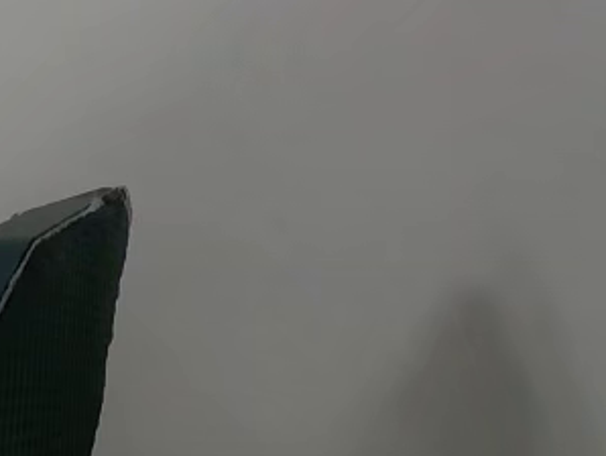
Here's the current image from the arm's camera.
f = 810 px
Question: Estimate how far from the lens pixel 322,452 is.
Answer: 115 millimetres

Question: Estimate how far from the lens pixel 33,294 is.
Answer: 73 millimetres

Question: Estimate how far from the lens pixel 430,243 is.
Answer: 131 millimetres

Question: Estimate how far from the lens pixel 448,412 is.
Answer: 117 millimetres

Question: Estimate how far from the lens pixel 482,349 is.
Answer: 122 millimetres

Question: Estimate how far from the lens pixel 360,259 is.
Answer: 130 millimetres

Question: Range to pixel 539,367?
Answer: 118 millimetres

